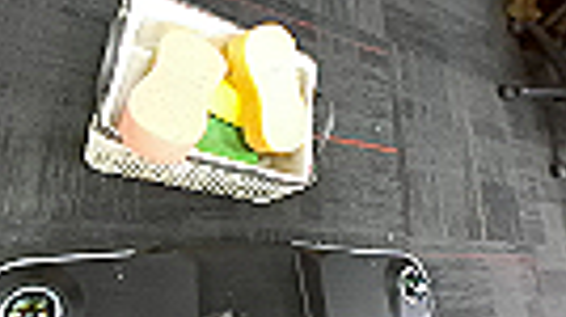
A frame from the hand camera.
Q1. Length of the straight line joining the point at column 546, row 14 and the floor seen at column 19, row 192 in cm? Answer in JSON.
A1. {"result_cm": 201.2}

Q2. How much depth separates the sponge-filled basket seen at column 204, row 99 from the point at column 546, row 14 in cm? Answer in JSON.
A2. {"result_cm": 106.9}

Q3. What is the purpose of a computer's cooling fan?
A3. It moves air to carry heat away from the computer's components.

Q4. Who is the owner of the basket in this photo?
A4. The photo does not show who owns the basket.

Q5. What's the depth of the floor seen at column 19, row 192 in this frame in cm? Answer in JSON.
A5. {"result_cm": 62.3}

Q6. Estimate the distance between the camera and the point at column 297, row 27. Answer in cm. Answer in JSON.
A6. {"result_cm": 105.4}

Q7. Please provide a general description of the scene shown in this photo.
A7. A light-coloured basket holding sponge-like objects in pale orange, yellow and green rests on a dark grey carpeted floor with thin reddish lines. Part of a black device is visible along the bottom edge of the view. Some dark objects appear at the right edge.

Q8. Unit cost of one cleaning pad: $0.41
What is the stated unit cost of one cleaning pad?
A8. $0.41

